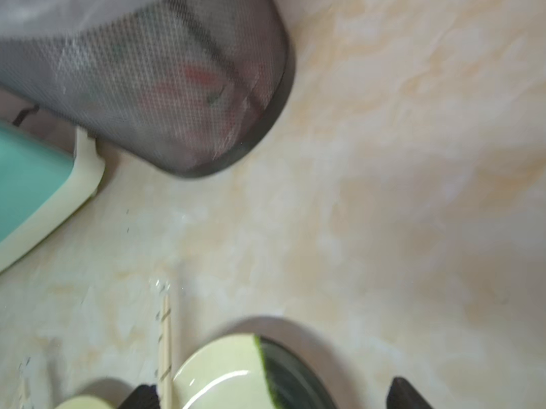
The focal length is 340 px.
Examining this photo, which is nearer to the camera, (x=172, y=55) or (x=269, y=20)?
(x=172, y=55)

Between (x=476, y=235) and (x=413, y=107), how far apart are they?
98 millimetres

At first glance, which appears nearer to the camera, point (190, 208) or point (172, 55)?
point (172, 55)

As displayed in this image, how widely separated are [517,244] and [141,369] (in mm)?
286

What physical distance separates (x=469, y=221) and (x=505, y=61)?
10.7cm

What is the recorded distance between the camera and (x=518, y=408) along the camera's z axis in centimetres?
16.8

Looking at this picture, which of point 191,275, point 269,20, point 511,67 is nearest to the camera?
point 511,67

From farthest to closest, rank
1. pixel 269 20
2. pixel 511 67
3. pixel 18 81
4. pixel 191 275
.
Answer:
pixel 191 275
pixel 269 20
pixel 511 67
pixel 18 81

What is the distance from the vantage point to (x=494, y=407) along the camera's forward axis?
0.172 metres

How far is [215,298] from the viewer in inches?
10.79

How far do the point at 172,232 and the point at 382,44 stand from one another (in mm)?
239

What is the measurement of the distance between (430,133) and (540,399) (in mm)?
153

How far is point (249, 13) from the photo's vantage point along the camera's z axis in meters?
0.241

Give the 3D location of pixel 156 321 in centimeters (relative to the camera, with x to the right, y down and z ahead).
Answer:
(-10.2, 9.5, 29.4)

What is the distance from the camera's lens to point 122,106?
225 mm

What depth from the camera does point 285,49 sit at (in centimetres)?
29.7

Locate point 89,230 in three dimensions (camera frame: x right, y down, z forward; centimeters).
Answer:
(-20.7, 2.7, 38.3)

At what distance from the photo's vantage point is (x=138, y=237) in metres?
0.341

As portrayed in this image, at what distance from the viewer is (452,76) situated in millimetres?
244

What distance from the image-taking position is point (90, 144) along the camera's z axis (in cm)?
37.7

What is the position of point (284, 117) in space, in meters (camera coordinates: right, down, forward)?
(0.009, -0.072, 0.305)

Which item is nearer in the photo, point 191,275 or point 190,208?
point 191,275

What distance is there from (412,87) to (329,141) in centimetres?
7.0
